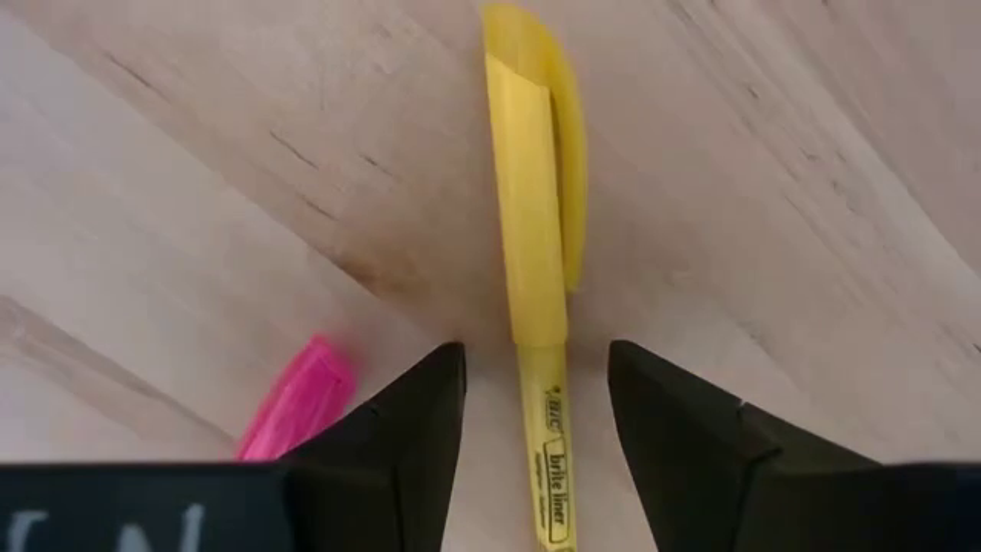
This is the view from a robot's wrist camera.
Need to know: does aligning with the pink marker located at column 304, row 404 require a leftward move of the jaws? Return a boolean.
True
